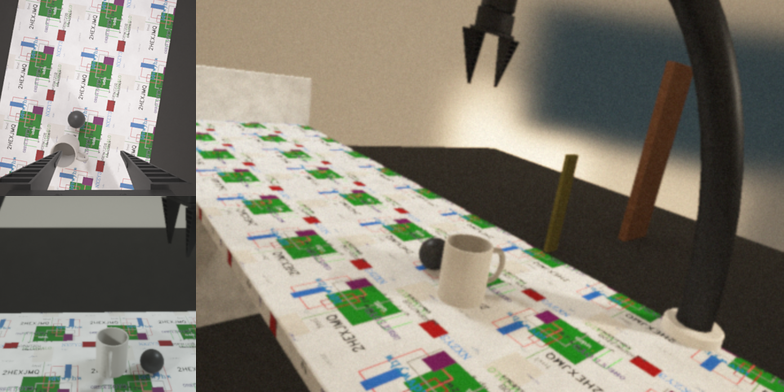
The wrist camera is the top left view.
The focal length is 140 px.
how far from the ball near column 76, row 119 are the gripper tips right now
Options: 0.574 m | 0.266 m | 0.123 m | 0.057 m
0.266 m

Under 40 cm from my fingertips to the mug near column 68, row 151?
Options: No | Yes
Yes

